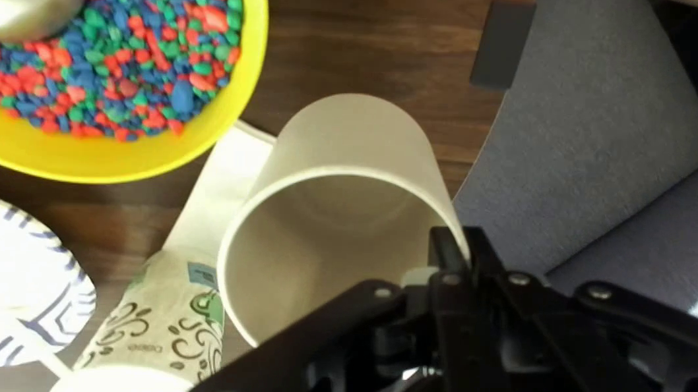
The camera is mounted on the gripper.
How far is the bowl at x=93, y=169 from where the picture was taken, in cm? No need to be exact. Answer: approximately 25 centimeters
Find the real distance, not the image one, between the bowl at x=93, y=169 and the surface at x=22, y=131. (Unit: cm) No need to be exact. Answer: approximately 4 centimeters
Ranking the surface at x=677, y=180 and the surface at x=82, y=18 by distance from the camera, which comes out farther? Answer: the surface at x=677, y=180
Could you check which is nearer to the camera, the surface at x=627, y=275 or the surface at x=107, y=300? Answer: the surface at x=107, y=300
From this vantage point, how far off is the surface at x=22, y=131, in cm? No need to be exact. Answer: approximately 26 centimeters
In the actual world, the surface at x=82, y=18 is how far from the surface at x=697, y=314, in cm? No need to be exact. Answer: approximately 121 centimeters
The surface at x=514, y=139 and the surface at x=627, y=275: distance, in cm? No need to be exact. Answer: approximately 43 centimeters
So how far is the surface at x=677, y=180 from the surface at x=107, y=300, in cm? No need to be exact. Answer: approximately 122 centimeters
